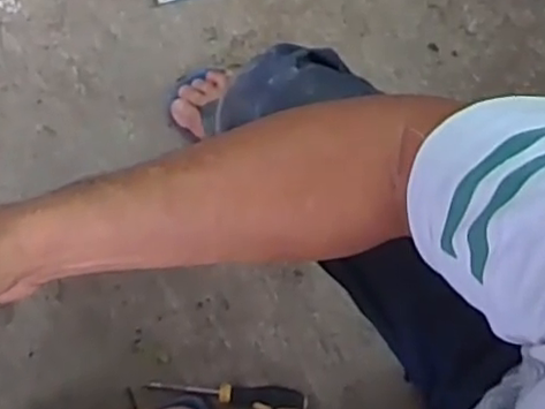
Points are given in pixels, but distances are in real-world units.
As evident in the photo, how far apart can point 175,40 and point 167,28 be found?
0.063 feet

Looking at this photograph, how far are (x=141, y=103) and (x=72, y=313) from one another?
0.292 meters

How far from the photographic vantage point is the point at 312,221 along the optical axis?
15.96 inches

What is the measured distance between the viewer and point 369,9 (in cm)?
96.7

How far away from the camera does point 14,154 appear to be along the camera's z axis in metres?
0.955

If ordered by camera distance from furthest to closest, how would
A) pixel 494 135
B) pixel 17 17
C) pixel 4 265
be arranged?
1. pixel 17 17
2. pixel 4 265
3. pixel 494 135

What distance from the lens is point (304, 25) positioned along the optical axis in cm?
96.2

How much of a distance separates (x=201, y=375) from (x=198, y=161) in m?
0.615

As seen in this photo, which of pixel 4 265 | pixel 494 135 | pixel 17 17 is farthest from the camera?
pixel 17 17

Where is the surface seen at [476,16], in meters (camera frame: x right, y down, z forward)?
(0.270, -0.249, 0.978)

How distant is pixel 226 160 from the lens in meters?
0.404

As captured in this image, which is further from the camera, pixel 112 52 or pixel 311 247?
pixel 112 52

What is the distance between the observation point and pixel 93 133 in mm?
953

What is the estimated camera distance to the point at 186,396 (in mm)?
973

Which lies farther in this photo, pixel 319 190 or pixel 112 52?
pixel 112 52

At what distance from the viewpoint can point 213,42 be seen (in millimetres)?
961

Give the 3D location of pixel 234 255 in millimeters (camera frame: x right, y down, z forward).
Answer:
(-22, 29, 419)

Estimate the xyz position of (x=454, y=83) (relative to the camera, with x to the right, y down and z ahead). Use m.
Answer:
(0.240, -0.160, 0.978)

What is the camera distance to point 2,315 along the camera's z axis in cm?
97.6

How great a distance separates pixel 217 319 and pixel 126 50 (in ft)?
1.225

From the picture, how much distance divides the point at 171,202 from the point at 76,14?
2.059 feet

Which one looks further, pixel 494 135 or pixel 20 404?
pixel 20 404

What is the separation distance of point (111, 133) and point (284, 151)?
60.0cm
